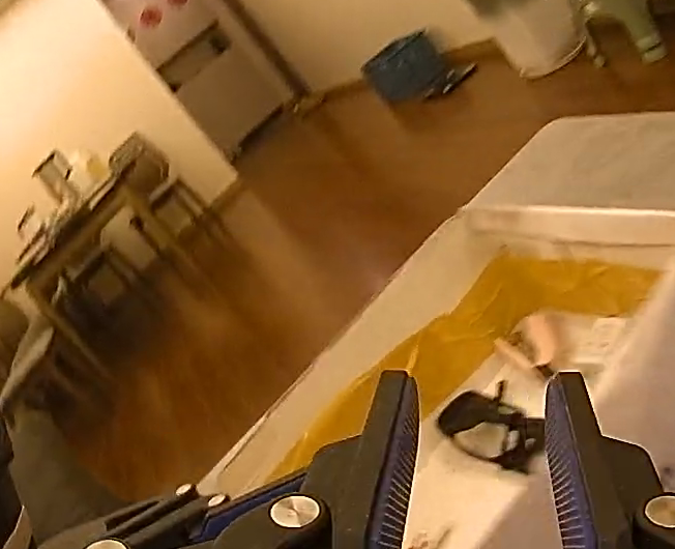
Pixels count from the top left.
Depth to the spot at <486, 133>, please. 7.5 feet
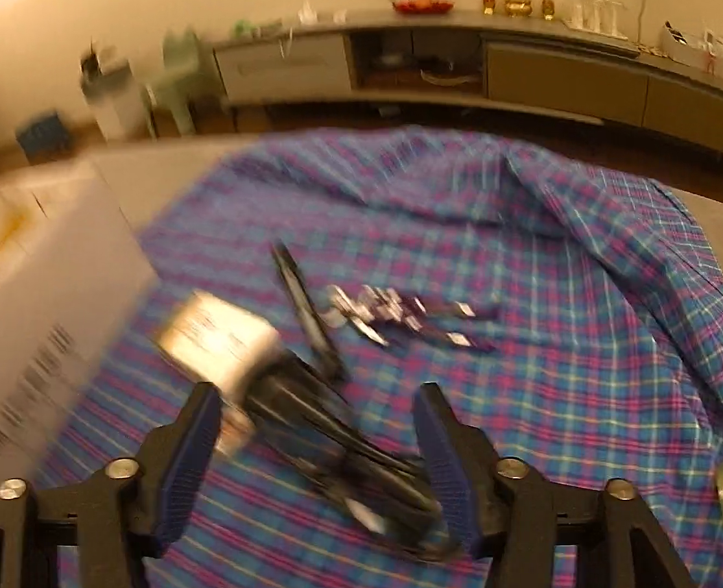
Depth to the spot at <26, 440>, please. 0.6 feet
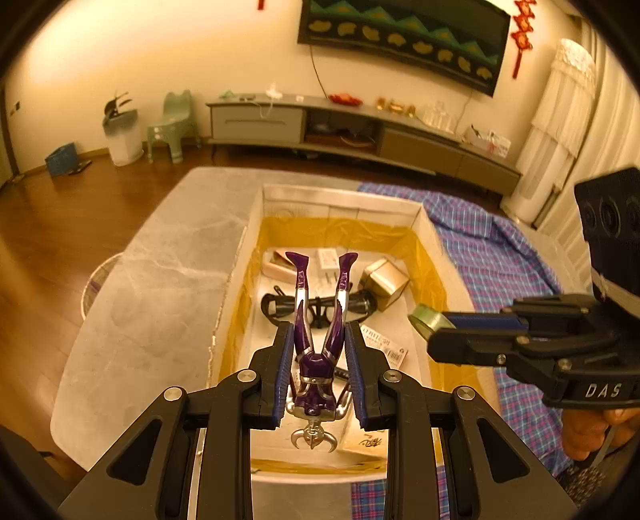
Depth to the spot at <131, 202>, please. 3.9 feet
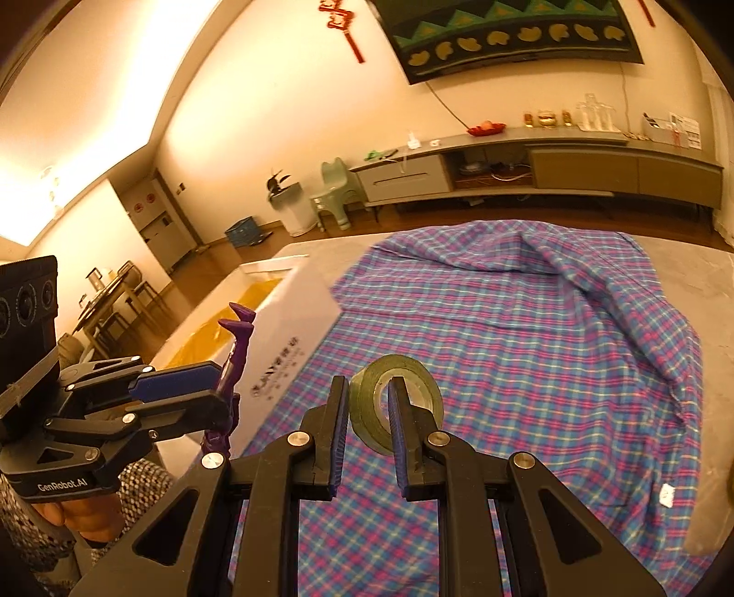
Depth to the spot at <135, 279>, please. 10.0 feet
